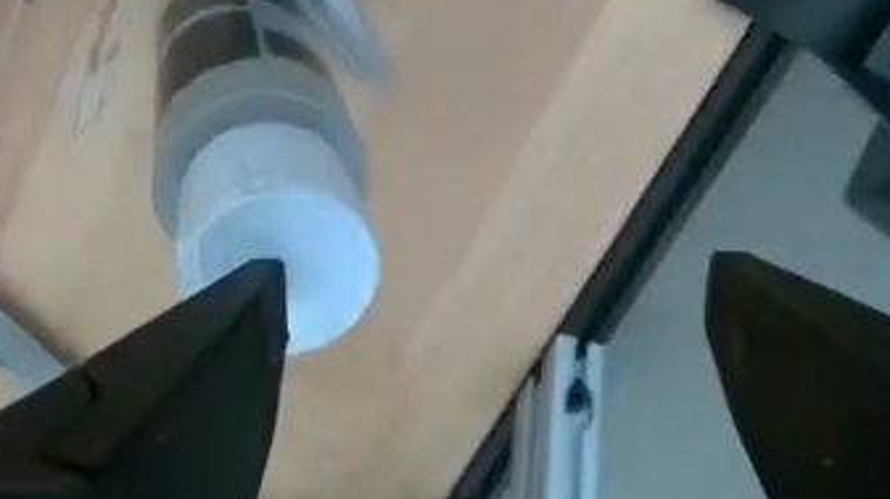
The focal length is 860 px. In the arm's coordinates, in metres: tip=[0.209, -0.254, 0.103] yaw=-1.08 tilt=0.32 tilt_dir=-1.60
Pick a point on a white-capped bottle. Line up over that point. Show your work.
White-capped bottle: at (262, 151)
Where the gripper would land: (331, 4)
Error right in the picture ≈ -0.026 m
Error up in the picture ≈ 0.011 m (measured parallel to the ground, though from here the point appears below the landing spot)
Picture right, in the arm's axes = (cos(yaw), sin(yaw)) = (cos(-1.08), sin(-1.08)) = (0.471, -0.882)
Picture up, in the arm's axes = (-sin(yaw), cos(yaw)) = (0.882, 0.471)
Move = error right · picture right + error up · picture up = -0.026 · (0.471, -0.882) + 0.011 · (0.882, 0.471) = (-0.003, 0.028) m
Target = tip + move = (0.209, -0.254) + (-0.003, 0.028) = (0.206, -0.226) m
Length of the move = √((-0.003)² + 0.028²) = 0.028 m
Lined up before the move (within 0.02 m)? 0.028 ≥ 0.02, so no
